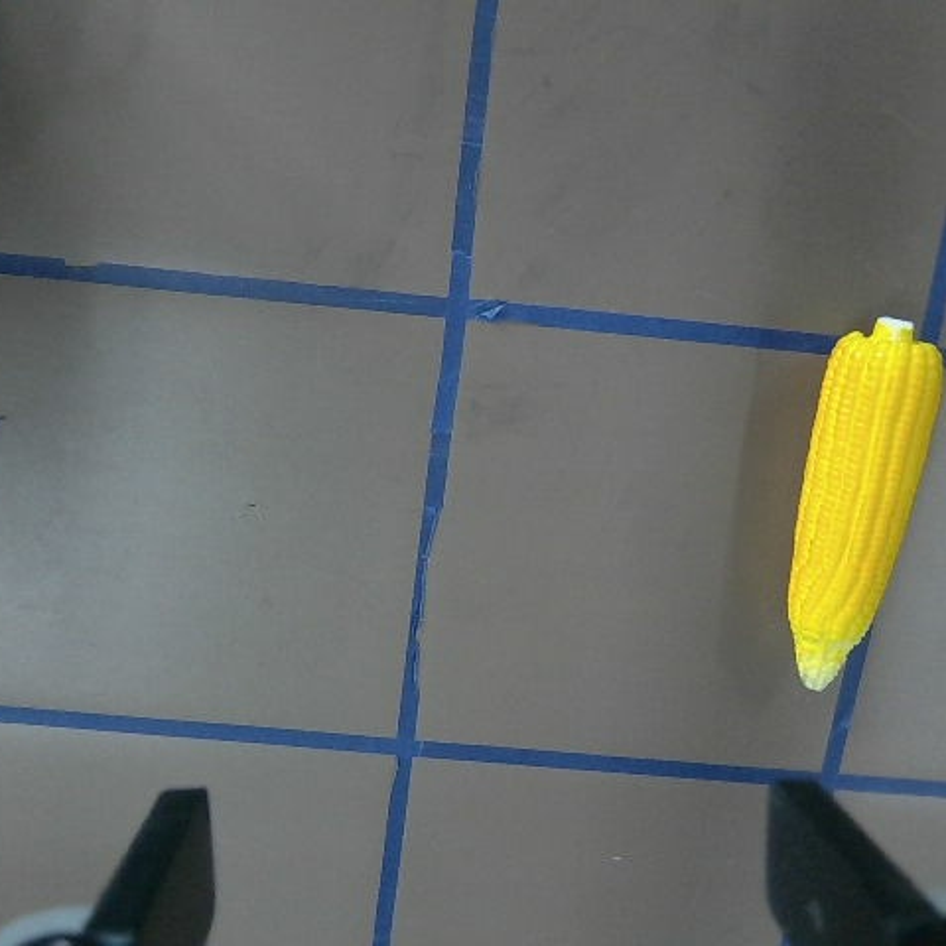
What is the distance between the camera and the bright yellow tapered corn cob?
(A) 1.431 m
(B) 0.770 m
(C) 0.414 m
(C) 0.414 m

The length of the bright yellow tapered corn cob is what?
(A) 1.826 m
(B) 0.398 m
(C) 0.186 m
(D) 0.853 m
(C) 0.186 m

